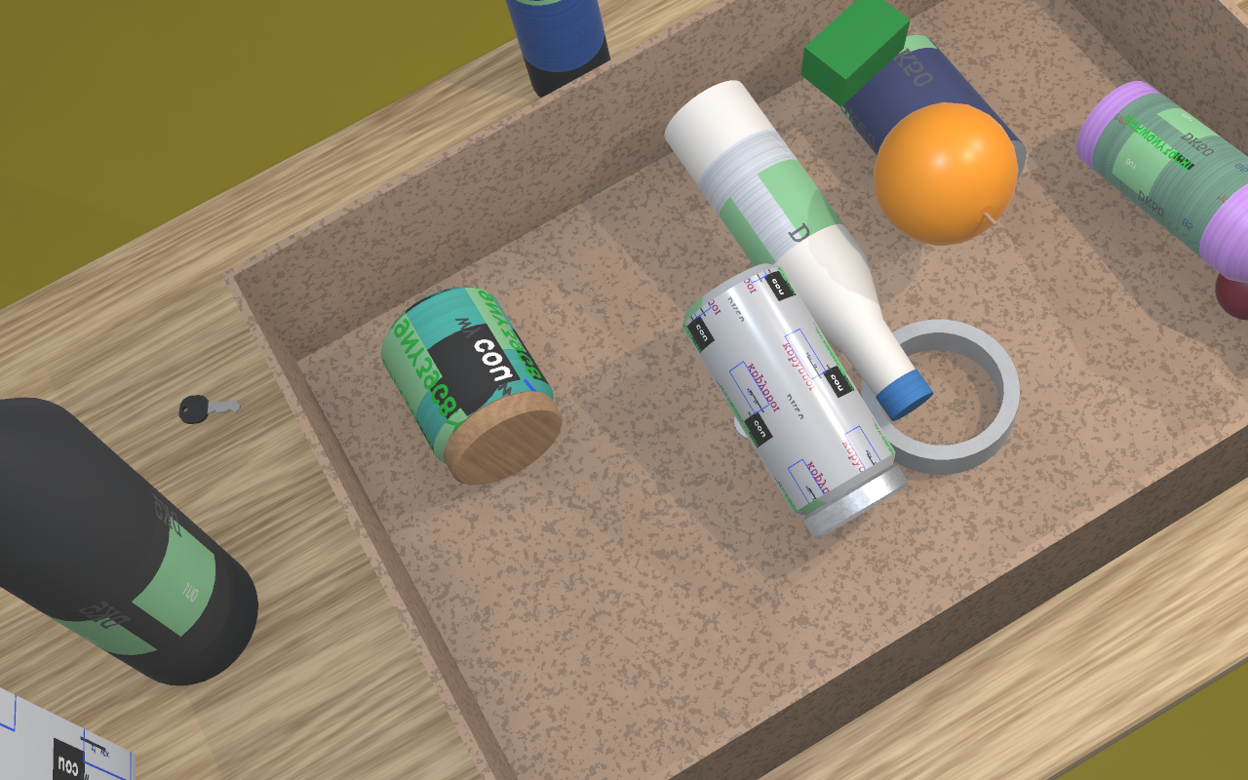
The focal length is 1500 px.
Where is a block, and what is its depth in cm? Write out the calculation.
Location: (854, 48)
Edge pixels: (813, 85), (895, 9)
Size in the image = sqrt((895 - 813)^2 + (85 - 9)^2) = 112 px
True size: about 6.8 cm
Distance = focal length * true size / size in the image = 1500 * 6.8 / 112 = 91.1 cm
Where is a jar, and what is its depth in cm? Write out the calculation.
Location: (793, 398)
Edge pixels: (723, 282), (862, 512)
Size in the image = sqrt((862 - 723)^2 + (512 - 282)^2) = 269 px
True size: about 15.2 cm
Distance = focal length * true size / size in the image = 1500 * 15.2 / 269 = 84.8 cm
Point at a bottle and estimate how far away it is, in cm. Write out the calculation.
Location: (793, 233)
Edge pixels: (692, 98), (915, 407)
Size in the image = sqrt((915 - 692)^2 + (407 - 98)^2) = 381 px
True size: about 23.4 cm
Distance = focal length * true size / size in the image = 1500 * 23.4 / 381 = 92.1 cm
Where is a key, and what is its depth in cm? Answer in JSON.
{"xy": [204, 409], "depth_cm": 100.1}
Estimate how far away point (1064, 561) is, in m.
0.811
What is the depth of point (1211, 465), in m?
0.811
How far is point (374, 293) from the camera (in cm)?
99.1
